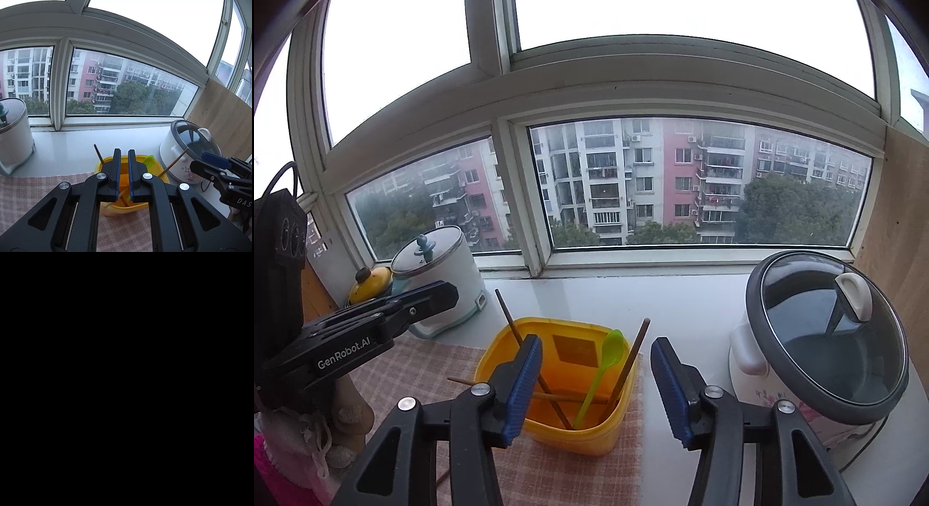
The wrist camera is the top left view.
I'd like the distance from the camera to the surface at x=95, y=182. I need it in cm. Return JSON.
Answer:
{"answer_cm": 7.1}
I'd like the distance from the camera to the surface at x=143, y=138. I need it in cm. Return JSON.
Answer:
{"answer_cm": 56.0}
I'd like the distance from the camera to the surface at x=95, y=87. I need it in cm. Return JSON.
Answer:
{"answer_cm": 45.3}
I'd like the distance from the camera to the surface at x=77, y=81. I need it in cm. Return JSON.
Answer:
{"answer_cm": 40.3}
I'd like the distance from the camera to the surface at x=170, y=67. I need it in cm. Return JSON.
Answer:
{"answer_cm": 46.1}
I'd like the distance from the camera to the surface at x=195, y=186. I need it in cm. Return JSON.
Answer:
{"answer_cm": 39.4}
